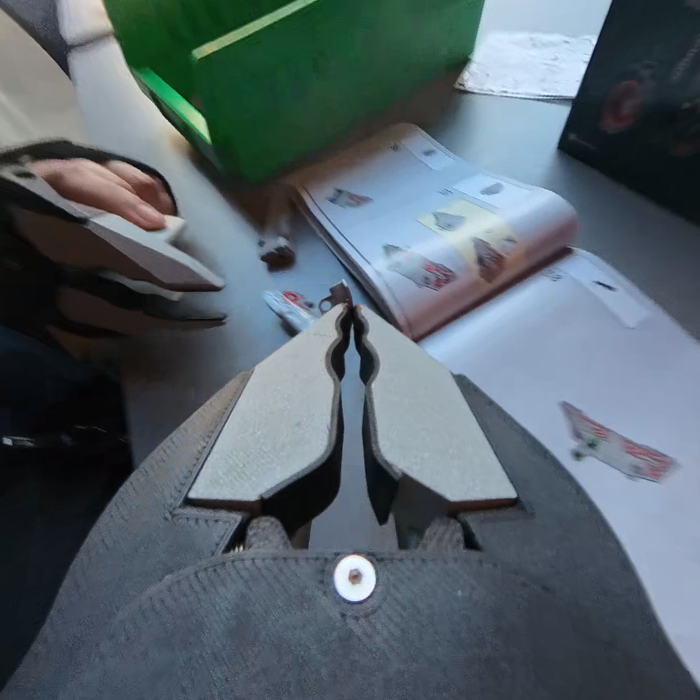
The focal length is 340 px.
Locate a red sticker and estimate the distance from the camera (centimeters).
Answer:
(292, 308), 21.7 centimeters

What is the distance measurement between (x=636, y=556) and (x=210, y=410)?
0.182 meters

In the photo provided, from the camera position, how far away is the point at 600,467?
0.535ft

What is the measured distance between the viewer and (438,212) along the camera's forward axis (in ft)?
0.754

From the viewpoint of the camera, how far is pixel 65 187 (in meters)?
0.181

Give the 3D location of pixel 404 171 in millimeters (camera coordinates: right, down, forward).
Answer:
(44, -145, 273)

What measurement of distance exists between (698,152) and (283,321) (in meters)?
0.264

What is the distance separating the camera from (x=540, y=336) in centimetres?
19.1

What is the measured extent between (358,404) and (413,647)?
0.503 ft

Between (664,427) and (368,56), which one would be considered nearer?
(664,427)

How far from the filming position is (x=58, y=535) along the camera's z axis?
241mm

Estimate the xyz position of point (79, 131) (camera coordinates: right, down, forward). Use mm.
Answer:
(-1673, -1359, 2114)

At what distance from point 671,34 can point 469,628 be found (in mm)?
285

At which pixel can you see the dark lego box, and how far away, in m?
[676,86], 0.184 m

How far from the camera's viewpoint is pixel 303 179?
0.289 m

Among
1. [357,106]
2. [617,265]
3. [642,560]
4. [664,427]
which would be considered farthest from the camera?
[357,106]

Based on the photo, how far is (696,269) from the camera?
20.0cm

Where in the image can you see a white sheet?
[543,353]

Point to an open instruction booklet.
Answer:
(441, 219)

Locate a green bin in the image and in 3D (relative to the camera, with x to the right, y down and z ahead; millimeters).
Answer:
[298, 55], at (-36, -209, 237)

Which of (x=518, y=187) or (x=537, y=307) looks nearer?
(x=537, y=307)

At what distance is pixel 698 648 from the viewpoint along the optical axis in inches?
5.20
